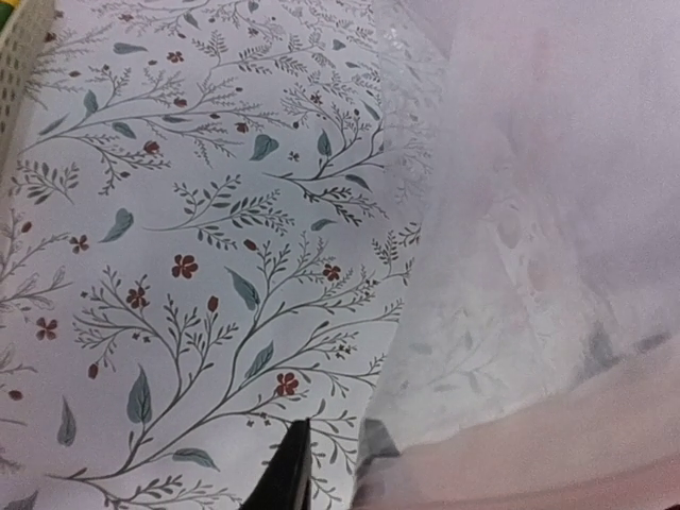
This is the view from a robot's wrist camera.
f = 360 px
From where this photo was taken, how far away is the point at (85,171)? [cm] 19.7 cm
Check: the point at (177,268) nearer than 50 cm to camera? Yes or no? yes
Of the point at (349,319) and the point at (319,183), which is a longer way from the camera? the point at (319,183)
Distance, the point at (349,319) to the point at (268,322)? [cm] 6.0 cm
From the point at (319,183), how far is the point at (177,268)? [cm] 13.6 cm
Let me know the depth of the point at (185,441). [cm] 16.8 cm
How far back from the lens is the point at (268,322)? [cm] 22.3 cm
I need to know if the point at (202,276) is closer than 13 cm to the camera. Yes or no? no
